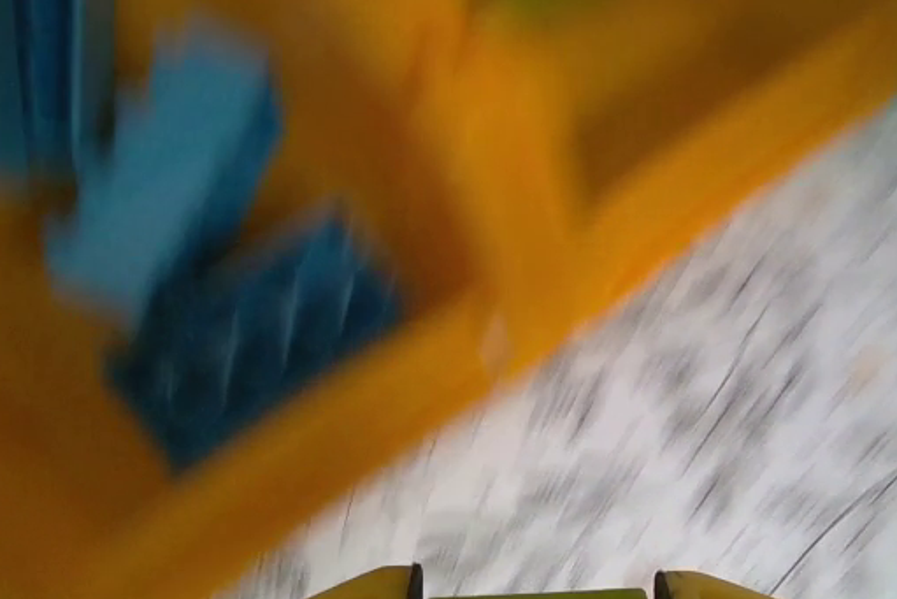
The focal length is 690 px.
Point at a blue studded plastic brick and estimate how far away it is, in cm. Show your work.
Position in the image: (230, 341)
Endpoints: (133, 408), (357, 253)
Apparent size = √((357 − 133)² + (408 − 253)²) = 272 px
Actual size ≈ 6.0 cm
Depth = focal length × actual size ÷ apparent size = 690 × 6.0 ÷ 272 = 15.2 cm
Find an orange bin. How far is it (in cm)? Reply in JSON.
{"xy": [527, 157], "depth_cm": 12.1}
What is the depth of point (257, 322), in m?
0.155
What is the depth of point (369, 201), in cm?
16.5
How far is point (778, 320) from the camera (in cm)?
20.8
